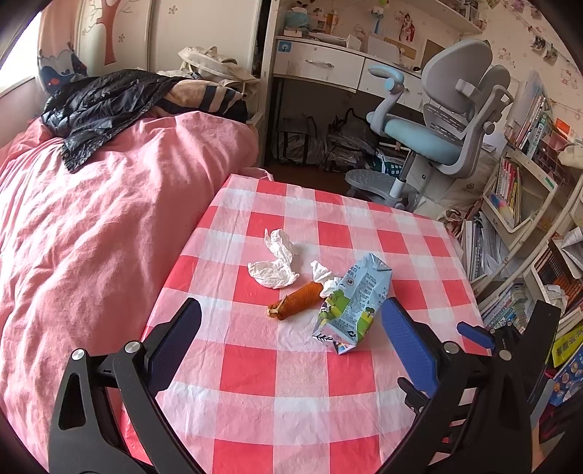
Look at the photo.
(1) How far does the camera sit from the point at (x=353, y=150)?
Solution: It's 1.28 metres away.
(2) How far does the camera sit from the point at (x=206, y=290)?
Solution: It's 0.25 metres away.
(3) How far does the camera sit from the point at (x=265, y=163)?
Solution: It's 1.32 metres away.
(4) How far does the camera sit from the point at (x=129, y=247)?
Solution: It's 0.23 metres away.
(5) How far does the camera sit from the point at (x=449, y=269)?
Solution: It's 0.34 metres away.
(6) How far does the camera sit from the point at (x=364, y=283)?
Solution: It's 0.25 metres away.
